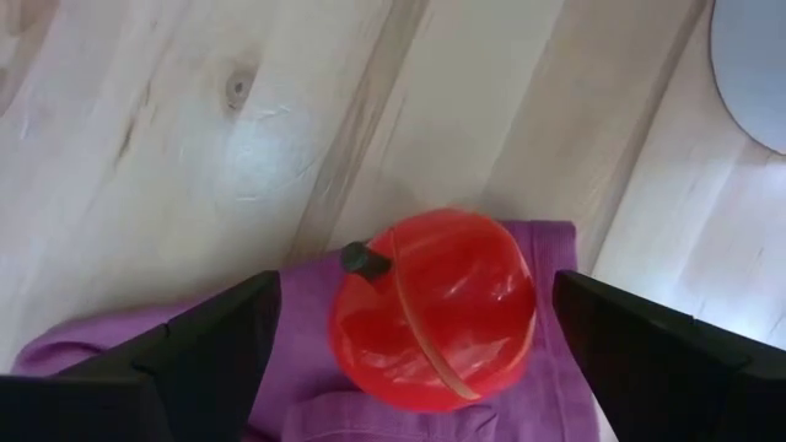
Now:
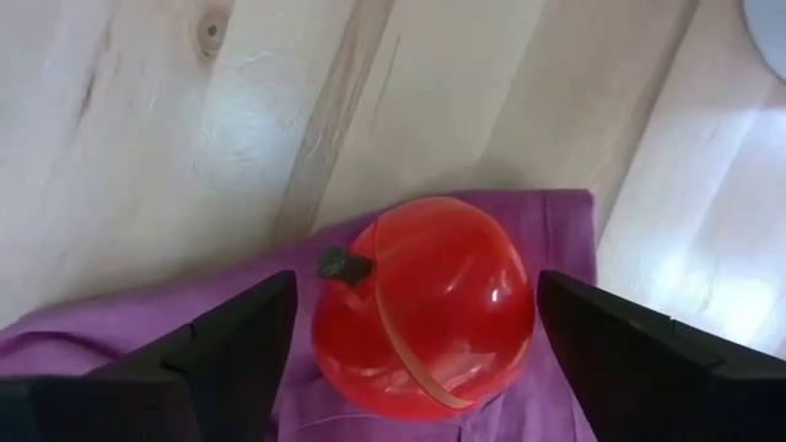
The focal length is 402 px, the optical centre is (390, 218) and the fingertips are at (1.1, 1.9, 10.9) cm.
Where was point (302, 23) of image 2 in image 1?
[318, 83]
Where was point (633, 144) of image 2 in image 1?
[620, 189]
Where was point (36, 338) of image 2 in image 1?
[63, 348]
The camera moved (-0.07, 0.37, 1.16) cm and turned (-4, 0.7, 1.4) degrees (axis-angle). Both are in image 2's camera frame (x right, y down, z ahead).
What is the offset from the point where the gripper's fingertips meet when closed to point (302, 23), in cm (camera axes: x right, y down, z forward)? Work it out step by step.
In image 1: (318, 83)
Lens distortion: small
Without the rotation = (318, 83) rotated by (4, -0.7, -1.4) degrees = (307, 53)
Shift in y = 53 - 23 = 30 px
Pixels from centre = 53 - 218 = -165 px
Depth = (focal length * move down - pixels from centre * move ahead) / shift = (402 * 0.37 - (-165) * 1.16) / 30 = (148.74 - (-191.4)) / 30 = 340.14 / 30 = 11.3 cm
Right of the camera = (x - centre x) * depth / focal length = (302 - 390) * 11.3 / 402 = -2.5 cm
Down from the camera = (y - centre y) * depth / focal length = (23 - 218) * 11.3 / 402 = -5.5 cm
Offset = (right, down, depth) - fingertips = (-2.5, -5.5, 11.3) - (1.1, 1.9, 10.9) = (-3.6, -7.4, 0.4) cm
Between the fingers? no
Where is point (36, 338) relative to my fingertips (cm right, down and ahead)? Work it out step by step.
In image 1: (63, 348)
Lens distortion: small
Without the rotation = (63, 348) rotated by (4, -0.7, -1.4) degrees = (65, 327)
Shift in x = 65 - 36 = 29 px
Pixels from centre = 65 - 390 = -325 px
Depth = (focal length * move right - pixels from centre * move ahead) / shift = (402 * (-0.07) - (-325) * 1.16) / 29 = (-28.14 - (-377)) / 29 = 348.86 / 29 = 12.0 cm
Right of the camera = (x - centre x) * depth / focal length = (36 - 390) * 12.0 / 402 = -10.6 cm
Down from the camera = (y - centre y) * depth / focal length = (338 - 218) * 12.0 / 402 = 3.6 cm
Offset = (right, down, depth) - fingertips = (-10.6, 3.6, 12.0) - (1.1, 1.9, 10.9) = (-11.7, 1.7, 1.1) cm
Between the fingers? no
